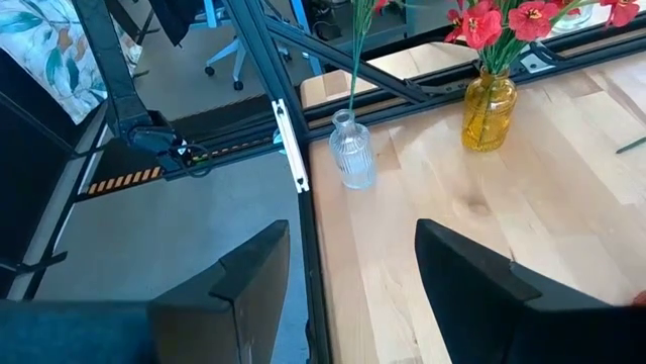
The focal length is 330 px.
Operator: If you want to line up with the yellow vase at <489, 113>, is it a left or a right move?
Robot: right
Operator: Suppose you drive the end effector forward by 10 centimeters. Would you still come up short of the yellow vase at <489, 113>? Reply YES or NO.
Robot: YES
